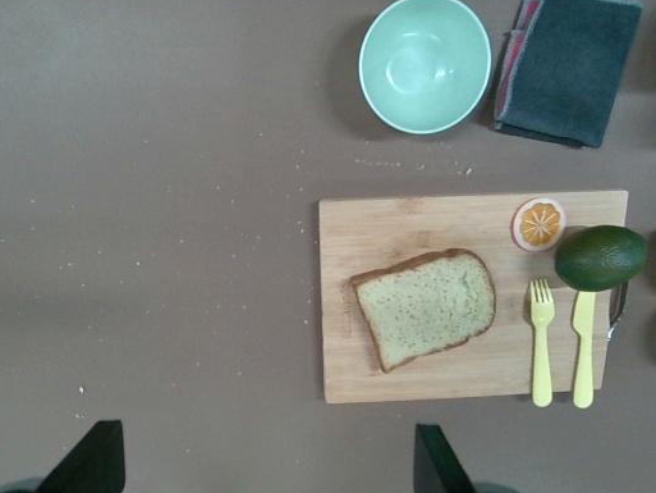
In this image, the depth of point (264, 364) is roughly 56.9 centimetres.
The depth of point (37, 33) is 46.8 centimetres.
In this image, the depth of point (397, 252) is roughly 53.4 centimetres.
